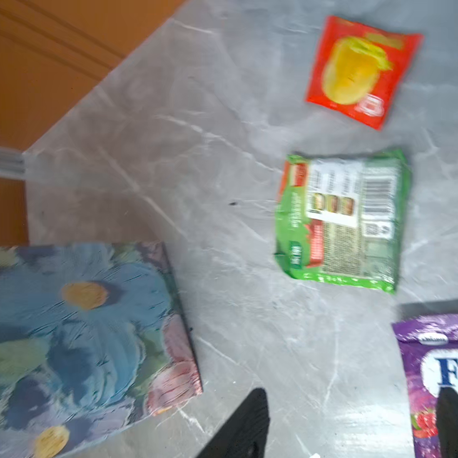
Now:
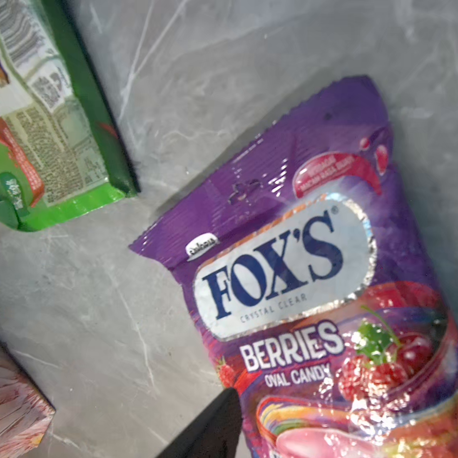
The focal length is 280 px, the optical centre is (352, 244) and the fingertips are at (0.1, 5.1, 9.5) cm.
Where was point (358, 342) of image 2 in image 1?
out of view
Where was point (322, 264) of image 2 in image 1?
out of view
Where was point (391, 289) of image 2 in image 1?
out of view
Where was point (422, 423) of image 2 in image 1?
out of view
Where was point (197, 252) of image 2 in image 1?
[429, 341]
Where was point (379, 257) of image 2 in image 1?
out of view
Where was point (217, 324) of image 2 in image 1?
[438, 387]
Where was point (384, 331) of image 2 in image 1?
out of view
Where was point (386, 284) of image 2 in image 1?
out of view
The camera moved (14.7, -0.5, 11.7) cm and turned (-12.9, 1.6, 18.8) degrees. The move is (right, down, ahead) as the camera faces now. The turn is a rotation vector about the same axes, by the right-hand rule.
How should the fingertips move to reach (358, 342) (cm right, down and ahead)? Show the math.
Match in image 1: out of view, so can't triangulate
Depth by eye ~ 9.5 cm
Right of the camera ~ 0.2 cm
Down from the camera ~ 3.1 cm
Offset = (right, down, depth) - fingertips = (0.2, 3.1, 9.5) - (0.1, 5.1, 9.5) = (0.1, -2.0, 0.0) cm
Between the fingers? maybe
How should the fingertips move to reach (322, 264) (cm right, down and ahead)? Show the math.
Match in image 1: out of view, so can't triangulate
Depth by eye ~ 9.7 cm
Right of the camera = (x - centre x) * depth / focal length = (322 - 352) * 9.7 / 280 = -1.0 cm
Down from the camera = (y - centre y) * depth / focal length = (264 - 244) * 9.7 / 280 = 0.7 cm
Offset = (right, down, depth) - fingertips = (-1.0, 0.7, 9.7) - (0.1, 5.1, 9.5) = (-1.1, -4.4, 0.2) cm
Between the fingers? no
